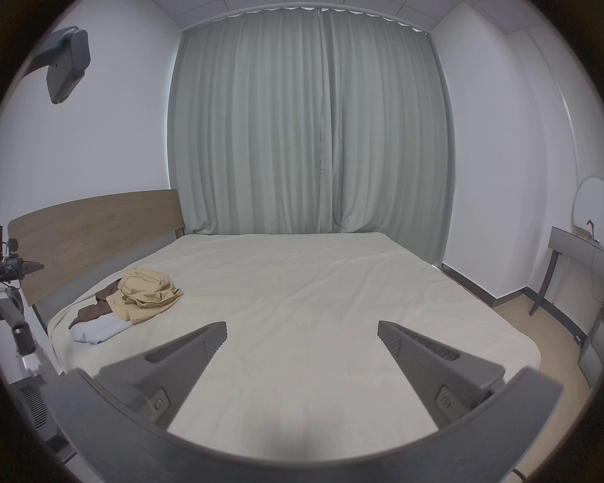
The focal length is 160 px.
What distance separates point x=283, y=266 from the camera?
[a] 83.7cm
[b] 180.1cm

a

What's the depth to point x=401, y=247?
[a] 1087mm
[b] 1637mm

a

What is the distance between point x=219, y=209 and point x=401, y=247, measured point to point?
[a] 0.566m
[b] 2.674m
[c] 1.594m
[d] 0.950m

c

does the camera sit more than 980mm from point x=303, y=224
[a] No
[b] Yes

b

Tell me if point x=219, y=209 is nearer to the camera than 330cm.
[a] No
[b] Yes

b

